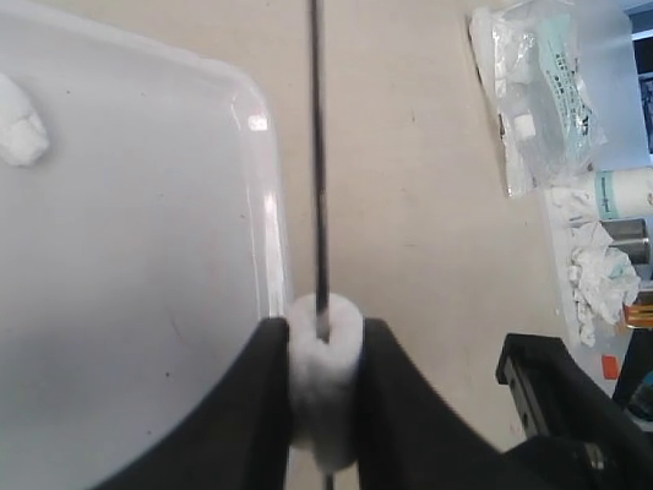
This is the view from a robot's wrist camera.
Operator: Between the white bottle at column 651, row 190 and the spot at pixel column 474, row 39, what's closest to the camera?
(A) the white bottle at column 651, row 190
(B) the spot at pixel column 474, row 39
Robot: B
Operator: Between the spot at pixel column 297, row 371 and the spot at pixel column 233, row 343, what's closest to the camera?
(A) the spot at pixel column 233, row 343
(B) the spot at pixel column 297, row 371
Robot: B
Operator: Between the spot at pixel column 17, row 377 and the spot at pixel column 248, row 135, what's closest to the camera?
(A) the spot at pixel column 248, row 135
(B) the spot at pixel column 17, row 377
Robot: B
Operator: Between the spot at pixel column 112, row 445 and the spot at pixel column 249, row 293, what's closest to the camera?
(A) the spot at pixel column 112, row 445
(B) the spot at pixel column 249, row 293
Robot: A
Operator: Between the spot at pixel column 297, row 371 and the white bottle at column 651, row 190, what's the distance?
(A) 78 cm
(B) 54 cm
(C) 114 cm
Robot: A
